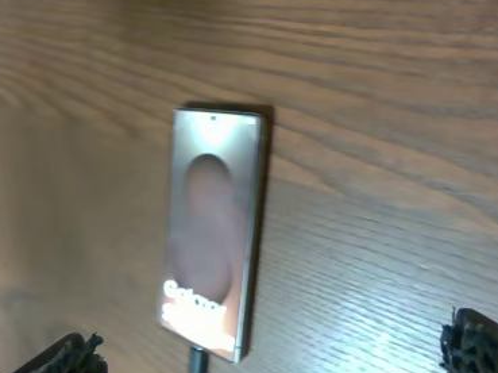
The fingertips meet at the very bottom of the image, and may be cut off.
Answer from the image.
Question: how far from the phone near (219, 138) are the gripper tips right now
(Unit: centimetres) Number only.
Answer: 19.8

